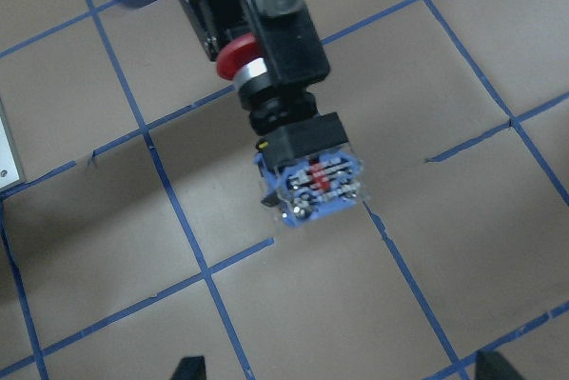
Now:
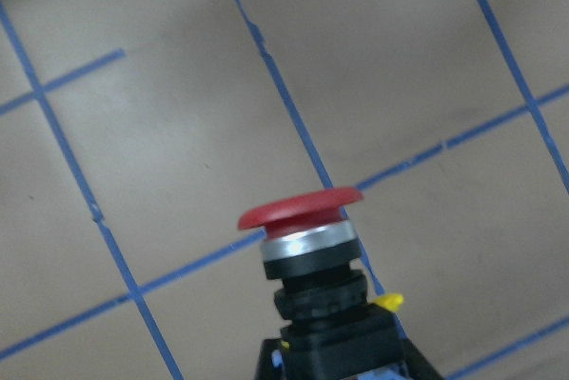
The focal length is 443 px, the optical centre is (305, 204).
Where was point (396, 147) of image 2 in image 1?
[507, 316]
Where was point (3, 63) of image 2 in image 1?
[179, 250]
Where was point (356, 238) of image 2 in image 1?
moved
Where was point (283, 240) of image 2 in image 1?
moved
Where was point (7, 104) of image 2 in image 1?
[180, 283]
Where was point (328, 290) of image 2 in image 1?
moved
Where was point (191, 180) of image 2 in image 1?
[330, 347]
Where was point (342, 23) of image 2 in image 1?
[450, 213]
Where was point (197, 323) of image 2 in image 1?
out of view
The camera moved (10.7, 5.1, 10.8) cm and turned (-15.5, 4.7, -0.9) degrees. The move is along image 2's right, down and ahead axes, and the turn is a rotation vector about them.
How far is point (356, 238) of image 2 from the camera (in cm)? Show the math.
In image 1: it moved, so can't triangulate
Estimated depth ≈ 14.7 cm
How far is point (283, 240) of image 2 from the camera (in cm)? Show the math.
In image 1: it moved, so can't triangulate
Estimated depth ≈ 14.0 cm
